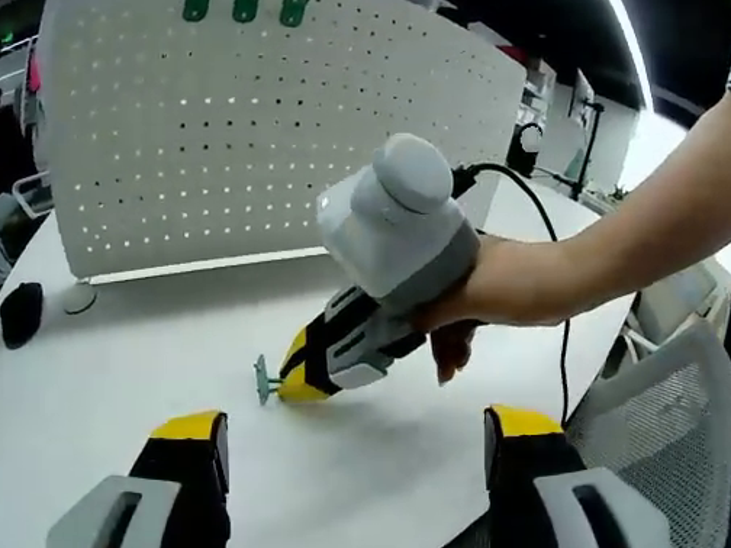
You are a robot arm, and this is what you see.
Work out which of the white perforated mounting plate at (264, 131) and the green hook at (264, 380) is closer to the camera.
green hook

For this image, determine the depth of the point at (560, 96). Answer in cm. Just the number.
362.7

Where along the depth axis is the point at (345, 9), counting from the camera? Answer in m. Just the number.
0.253

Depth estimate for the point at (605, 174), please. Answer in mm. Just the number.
3448

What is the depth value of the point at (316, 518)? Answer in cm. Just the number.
15.3

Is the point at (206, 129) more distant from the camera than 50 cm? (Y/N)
N

